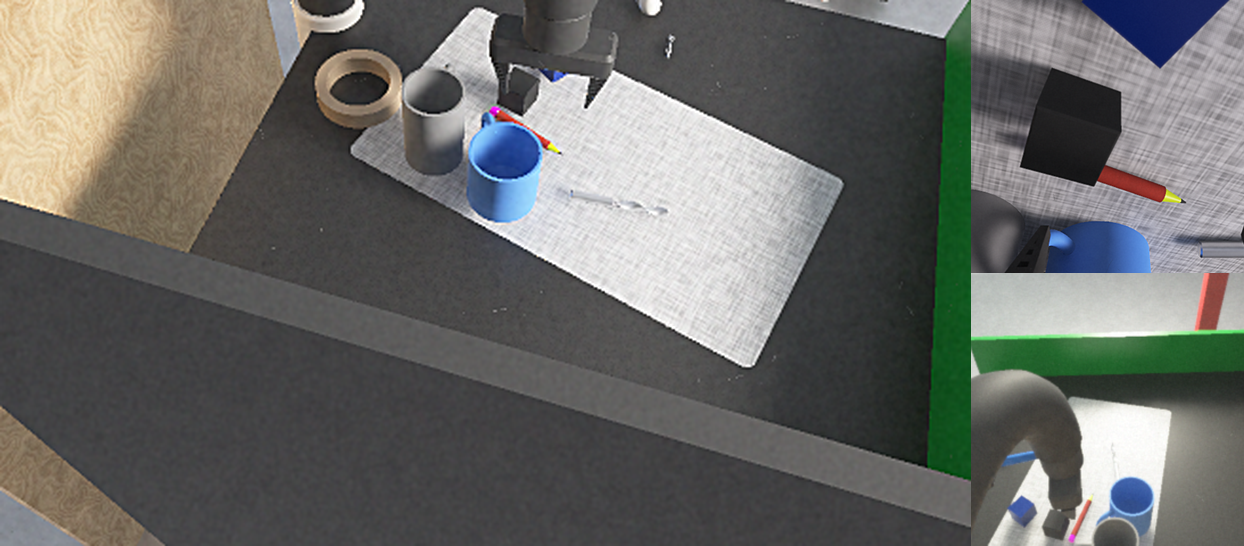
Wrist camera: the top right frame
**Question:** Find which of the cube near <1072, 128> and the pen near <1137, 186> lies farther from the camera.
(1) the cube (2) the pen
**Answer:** 2

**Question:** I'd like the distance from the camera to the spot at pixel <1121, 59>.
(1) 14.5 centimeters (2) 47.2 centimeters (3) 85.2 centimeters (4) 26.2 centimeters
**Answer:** 1

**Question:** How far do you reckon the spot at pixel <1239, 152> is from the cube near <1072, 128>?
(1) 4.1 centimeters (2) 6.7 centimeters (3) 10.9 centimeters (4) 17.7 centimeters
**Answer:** 3

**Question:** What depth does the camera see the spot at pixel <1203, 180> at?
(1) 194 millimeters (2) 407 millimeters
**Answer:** 1

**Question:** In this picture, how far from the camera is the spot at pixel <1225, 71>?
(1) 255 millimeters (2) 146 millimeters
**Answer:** 2

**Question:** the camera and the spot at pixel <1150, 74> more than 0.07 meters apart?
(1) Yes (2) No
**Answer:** 1

